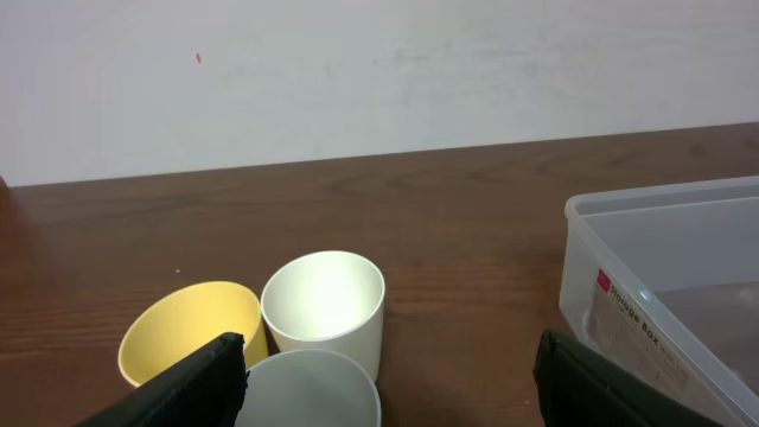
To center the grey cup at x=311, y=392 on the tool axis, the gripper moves 4.0 cm left and 11.2 cm down.
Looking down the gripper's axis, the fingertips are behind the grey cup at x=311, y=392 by 7.8 cm.
